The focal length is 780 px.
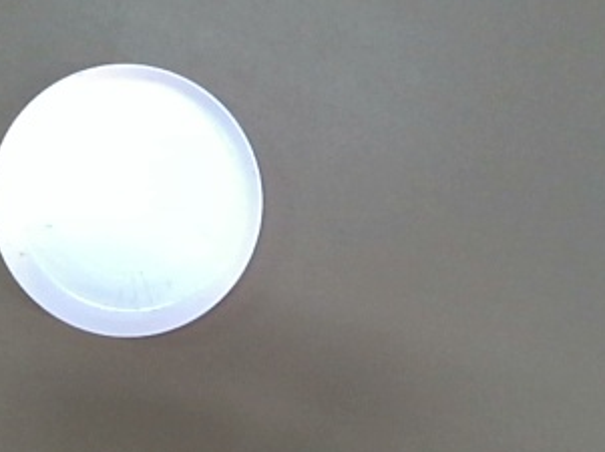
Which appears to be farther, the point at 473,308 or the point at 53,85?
the point at 473,308

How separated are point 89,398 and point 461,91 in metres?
0.34

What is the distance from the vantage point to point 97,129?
1.711 feet

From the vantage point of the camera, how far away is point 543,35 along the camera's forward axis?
551 millimetres

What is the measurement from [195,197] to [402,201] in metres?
0.14

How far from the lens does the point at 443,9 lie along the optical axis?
1.779 ft

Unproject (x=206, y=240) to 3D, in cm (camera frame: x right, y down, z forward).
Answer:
(-6.8, 1.0, 53.8)

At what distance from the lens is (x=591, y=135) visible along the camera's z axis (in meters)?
0.56

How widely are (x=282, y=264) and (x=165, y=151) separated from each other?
113 millimetres

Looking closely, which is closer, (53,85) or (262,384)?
(53,85)

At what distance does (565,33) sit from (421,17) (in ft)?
0.32

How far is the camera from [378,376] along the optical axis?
564mm

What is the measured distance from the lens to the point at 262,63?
0.53 metres

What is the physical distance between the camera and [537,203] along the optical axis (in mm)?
562

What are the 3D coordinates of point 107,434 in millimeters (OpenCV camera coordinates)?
(-141, 152, 550)

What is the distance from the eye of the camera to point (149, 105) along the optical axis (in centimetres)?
52.2

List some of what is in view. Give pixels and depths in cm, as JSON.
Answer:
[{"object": "pale round plate", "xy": [125, 199], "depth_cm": 53.0}]
